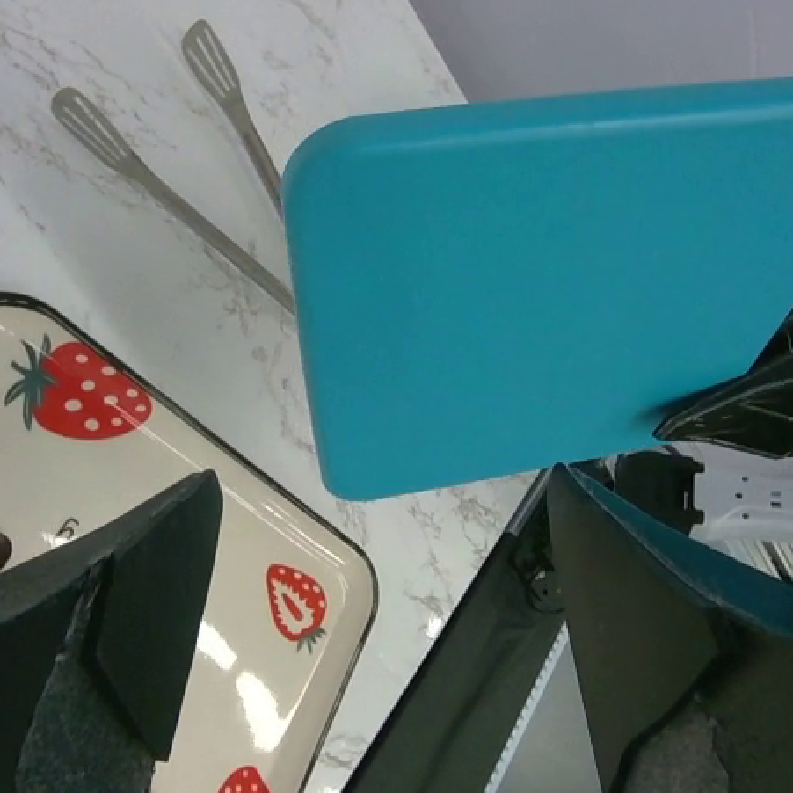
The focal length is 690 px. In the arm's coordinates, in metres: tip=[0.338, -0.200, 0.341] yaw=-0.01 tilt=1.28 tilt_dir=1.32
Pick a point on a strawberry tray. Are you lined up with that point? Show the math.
Strawberry tray: pixel (14, 428)
Going straight down, the gripper lands at: (34, 565)
Gap right in the picture: about -0.023 m
Gap up in the picture: about 0.078 m
Picture right, in the arm's axes = (cos(yaw), sin(yaw)) = (cos(-0.01), sin(-0.01)) = (1.000, -0.010)
Picture up, in the arm's axes = (-sin(yaw), cos(yaw)) = (0.010, 1.000)
Move = gap right * picture right + gap up * picture up = -0.023 * (1.000, -0.010) + 0.078 * (0.010, 1.000) = (-0.022, 0.078) m
New position = tip + move = (0.338, -0.200) + (-0.022, 0.078) = (0.316, -0.122) m
Distance to move = sqrt((-0.022)^2 + 0.078^2) = 0.081 m
Lined up (within 0.02 m)? 0.081 >= 0.02, so no
